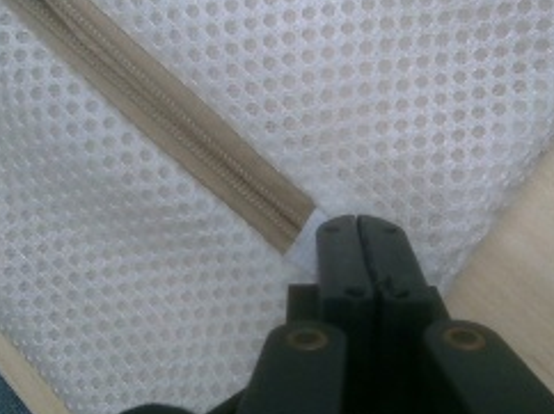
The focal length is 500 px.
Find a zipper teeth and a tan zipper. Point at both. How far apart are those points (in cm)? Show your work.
Zipper teeth: pixel (275, 209), depth ≈ 10.9 cm
Tan zipper: pixel (131, 78), depth ≈ 12.0 cm
Gap in the image plane ≈ 4.8 cm
Depth gap = 12.0 - 10.9 = 1.1 cm
Total distance = sqrt(gap in the image plane^2 + depth gap^2) = sqrt(4.8^2 + 1.1^2) = 4.9 cm
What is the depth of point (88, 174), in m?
0.118
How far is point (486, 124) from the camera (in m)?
0.106
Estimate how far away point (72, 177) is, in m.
0.121
